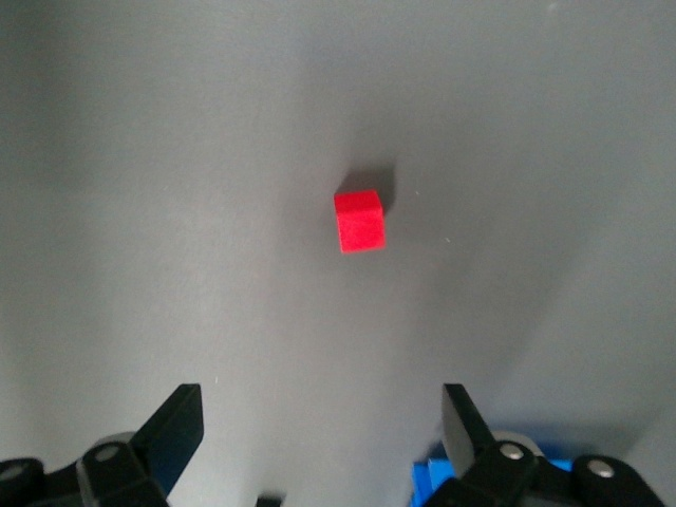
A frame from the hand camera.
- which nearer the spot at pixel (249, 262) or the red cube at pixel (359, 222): the red cube at pixel (359, 222)
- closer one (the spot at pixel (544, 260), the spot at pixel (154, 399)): the spot at pixel (544, 260)
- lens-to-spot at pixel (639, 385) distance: 48.2 centimetres
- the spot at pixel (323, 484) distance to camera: 55.9 centimetres
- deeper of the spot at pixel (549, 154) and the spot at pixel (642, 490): the spot at pixel (549, 154)
